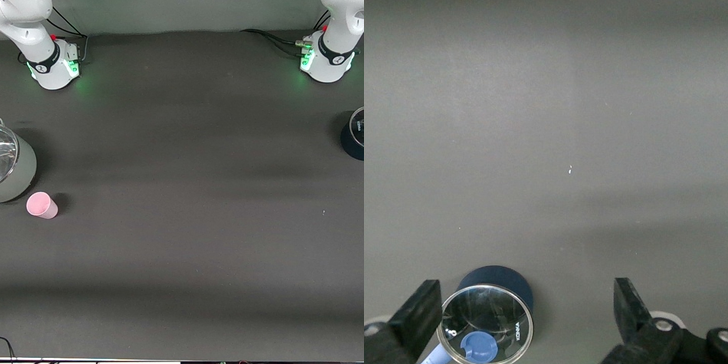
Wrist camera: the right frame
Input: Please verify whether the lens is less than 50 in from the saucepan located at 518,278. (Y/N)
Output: Y
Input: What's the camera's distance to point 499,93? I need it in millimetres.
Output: 530 mm
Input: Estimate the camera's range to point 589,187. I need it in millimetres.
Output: 561 mm
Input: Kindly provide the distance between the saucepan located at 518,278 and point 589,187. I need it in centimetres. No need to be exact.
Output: 22 cm
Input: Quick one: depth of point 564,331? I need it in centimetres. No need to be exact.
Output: 62 cm
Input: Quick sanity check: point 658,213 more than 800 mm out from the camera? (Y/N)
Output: N
